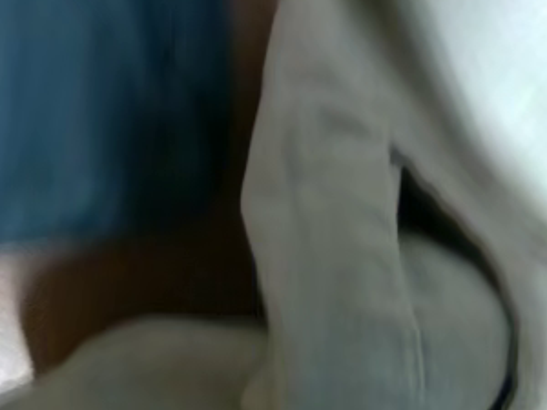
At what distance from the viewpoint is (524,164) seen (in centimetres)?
27.7

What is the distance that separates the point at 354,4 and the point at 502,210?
117 mm

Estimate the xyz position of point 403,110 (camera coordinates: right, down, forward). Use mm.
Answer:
(54, -39, 246)

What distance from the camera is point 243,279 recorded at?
245mm

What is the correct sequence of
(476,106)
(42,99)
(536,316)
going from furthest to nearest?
1. (536,316)
2. (476,106)
3. (42,99)

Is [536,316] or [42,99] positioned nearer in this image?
[42,99]

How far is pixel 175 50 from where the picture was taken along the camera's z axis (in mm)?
215

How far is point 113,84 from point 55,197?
0.140 ft

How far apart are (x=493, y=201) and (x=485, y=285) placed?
39mm

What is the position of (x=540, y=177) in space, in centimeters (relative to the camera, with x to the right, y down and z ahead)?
(12.7, -1.3, 28.1)

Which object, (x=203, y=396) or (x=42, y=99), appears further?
(x=203, y=396)

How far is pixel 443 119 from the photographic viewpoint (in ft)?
0.848

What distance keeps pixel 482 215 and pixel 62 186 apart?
7.05 inches

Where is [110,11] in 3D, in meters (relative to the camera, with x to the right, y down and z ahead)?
(-0.054, -0.063, 0.201)

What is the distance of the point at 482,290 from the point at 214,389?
13.2cm

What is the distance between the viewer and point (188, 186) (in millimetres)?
225

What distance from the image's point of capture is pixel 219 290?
9.50 inches

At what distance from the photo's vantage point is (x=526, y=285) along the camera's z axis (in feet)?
0.908

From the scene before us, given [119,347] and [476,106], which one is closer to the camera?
[119,347]

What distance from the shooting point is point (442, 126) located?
26.0cm

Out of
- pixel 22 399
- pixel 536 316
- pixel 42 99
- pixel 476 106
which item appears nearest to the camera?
pixel 42 99

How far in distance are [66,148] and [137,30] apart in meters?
0.048

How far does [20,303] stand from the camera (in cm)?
21.9
